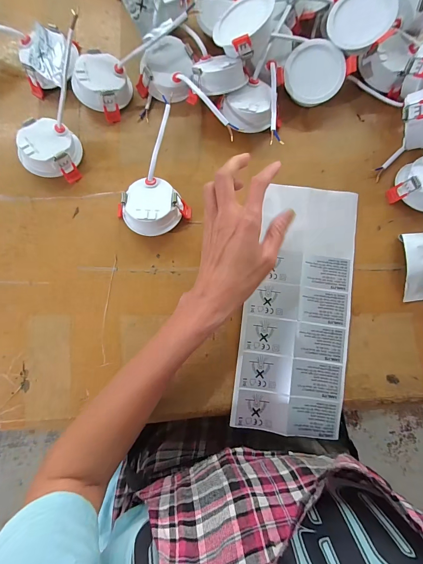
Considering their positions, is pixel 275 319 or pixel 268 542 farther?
pixel 275 319

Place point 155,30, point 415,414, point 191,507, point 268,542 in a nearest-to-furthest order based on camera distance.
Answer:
point 268,542 → point 191,507 → point 155,30 → point 415,414

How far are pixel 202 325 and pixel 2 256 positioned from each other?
0.902 feet

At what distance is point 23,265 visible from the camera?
349mm

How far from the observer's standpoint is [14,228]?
0.353 m

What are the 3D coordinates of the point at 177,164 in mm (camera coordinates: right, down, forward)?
(-44, -152, 365)

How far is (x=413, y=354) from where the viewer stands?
13.15 inches

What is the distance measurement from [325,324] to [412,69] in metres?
0.318

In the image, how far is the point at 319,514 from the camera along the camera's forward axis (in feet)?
0.702

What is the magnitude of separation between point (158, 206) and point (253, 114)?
0.520 feet

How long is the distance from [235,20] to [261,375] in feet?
1.368

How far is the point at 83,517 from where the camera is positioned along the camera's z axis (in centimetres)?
22.2

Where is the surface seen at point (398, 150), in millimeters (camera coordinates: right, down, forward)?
(237, -166, 358)

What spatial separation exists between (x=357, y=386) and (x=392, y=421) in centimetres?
101.5

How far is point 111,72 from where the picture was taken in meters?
0.350

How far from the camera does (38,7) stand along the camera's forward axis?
15.05 inches

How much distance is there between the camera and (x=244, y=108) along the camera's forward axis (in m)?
0.332

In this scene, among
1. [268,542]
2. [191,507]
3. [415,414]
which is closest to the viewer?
[268,542]

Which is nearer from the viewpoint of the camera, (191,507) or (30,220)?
(191,507)

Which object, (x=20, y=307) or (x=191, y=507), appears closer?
(x=191, y=507)

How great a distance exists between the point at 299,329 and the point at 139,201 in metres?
0.239

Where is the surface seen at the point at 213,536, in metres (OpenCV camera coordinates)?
(0.001, 0.167, 0.186)

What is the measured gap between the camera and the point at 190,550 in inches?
6.99
